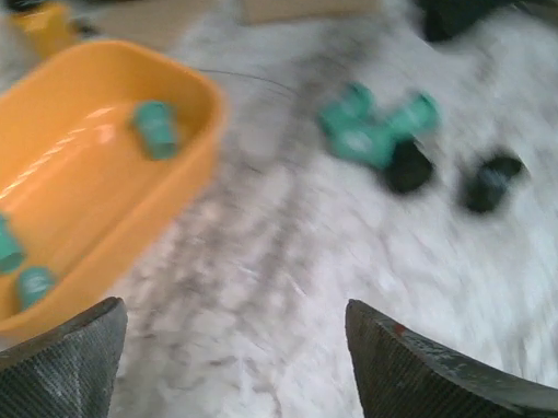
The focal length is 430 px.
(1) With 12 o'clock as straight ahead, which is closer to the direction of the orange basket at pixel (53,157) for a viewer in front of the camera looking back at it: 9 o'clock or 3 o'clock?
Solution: 3 o'clock
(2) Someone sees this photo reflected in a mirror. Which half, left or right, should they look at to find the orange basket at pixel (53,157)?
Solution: right
